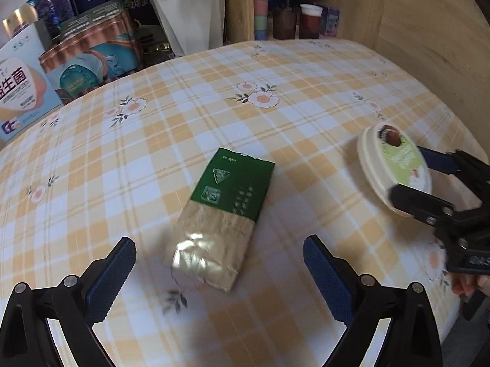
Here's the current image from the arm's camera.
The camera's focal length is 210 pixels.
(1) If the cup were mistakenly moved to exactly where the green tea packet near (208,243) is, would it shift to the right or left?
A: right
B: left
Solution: B
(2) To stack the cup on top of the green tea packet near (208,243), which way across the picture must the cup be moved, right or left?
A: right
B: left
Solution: B
